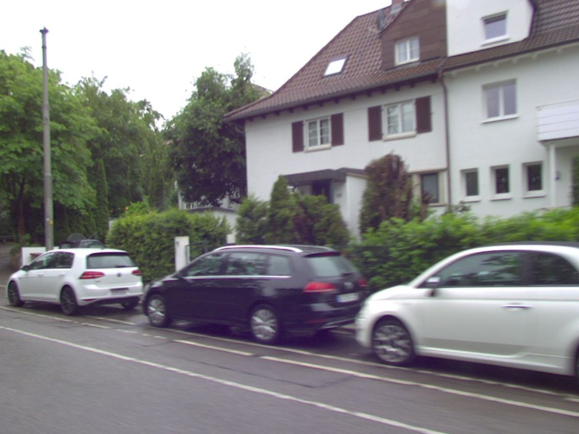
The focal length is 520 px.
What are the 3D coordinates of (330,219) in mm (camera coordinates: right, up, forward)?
(1013, -80, 13106)

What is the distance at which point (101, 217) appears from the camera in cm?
2858

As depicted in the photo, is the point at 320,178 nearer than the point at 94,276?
No

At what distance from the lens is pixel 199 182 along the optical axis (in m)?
30.3

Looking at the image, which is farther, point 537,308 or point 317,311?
point 317,311

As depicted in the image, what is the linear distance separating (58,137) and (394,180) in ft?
62.1

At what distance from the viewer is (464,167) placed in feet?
61.7

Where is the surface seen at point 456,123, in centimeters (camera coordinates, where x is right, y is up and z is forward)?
(588, 320, 1898)

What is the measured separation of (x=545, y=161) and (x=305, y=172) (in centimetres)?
921

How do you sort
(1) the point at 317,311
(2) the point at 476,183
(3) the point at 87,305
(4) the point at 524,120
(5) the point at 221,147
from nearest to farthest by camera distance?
(1) the point at 317,311
(3) the point at 87,305
(4) the point at 524,120
(2) the point at 476,183
(5) the point at 221,147

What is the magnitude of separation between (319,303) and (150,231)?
9771mm

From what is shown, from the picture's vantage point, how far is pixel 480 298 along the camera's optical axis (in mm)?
5845

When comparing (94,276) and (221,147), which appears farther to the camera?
(221,147)

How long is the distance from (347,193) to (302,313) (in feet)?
41.1

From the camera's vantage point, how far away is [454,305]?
599cm

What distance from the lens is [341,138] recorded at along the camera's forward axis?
21.6 m

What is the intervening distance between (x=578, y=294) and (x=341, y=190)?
1444 centimetres

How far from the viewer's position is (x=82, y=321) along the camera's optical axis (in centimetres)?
1109

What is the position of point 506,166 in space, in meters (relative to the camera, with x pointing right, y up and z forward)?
(7.35, 1.65, 18.34)

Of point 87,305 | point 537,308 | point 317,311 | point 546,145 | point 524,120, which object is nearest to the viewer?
point 537,308

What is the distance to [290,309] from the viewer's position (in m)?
7.64

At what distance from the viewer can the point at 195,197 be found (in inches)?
1211

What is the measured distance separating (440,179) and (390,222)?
696 centimetres
